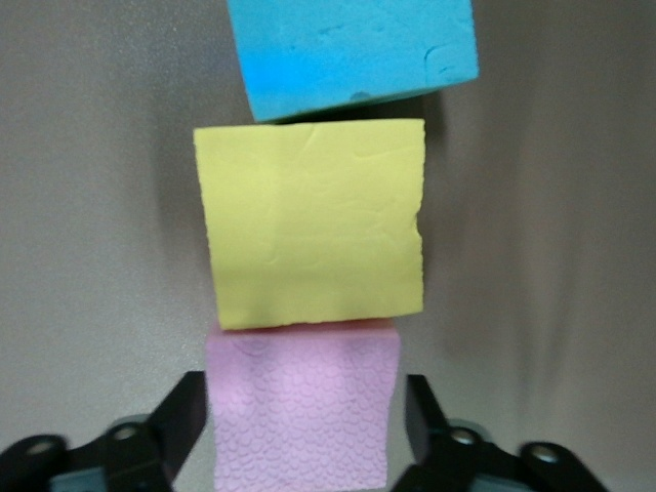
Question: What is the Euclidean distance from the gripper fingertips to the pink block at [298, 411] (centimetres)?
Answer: 3.9 cm.

